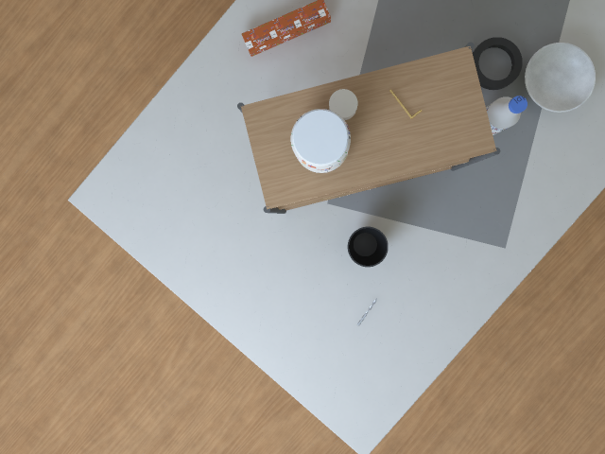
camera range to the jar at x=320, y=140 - 94 centimeters
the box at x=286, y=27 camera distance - 140 centimeters
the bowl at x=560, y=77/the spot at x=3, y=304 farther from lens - the spot at x=3, y=304
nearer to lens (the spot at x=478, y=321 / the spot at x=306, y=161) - the spot at x=306, y=161
